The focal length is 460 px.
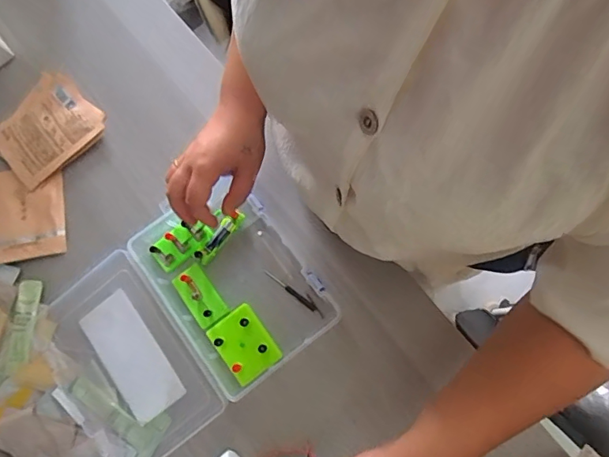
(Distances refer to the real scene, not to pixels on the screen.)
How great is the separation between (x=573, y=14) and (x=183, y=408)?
0.526 m

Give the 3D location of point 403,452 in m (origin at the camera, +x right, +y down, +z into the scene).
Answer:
(0.081, 0.182, 0.365)

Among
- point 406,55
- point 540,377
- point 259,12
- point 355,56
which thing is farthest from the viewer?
point 540,377

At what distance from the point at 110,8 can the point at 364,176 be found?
0.560 metres

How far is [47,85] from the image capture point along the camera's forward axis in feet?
2.136

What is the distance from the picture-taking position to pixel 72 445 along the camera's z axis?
55.4 cm

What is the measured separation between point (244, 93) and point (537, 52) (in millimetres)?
327

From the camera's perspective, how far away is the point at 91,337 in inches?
22.42

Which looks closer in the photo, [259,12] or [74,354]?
[259,12]

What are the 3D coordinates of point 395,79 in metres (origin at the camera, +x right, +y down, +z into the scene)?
(0.049, -0.080, 0.242)

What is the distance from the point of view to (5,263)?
61.7 centimetres

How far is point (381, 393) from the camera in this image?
52.7 cm

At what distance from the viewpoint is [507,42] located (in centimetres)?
19.3

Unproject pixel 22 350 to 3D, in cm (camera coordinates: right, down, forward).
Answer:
(-33.5, 14.6, 57.5)

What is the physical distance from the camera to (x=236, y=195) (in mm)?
495

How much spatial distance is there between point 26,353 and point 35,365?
0.018 m

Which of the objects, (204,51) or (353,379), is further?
(204,51)

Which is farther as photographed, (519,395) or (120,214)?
(120,214)

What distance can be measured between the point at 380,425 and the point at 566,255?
30.4cm

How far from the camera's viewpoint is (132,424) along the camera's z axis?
552 millimetres

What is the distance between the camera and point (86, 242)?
617mm

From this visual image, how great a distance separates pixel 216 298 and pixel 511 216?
1.315 ft

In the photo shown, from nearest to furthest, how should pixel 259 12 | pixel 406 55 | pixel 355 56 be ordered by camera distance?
pixel 406 55 < pixel 355 56 < pixel 259 12
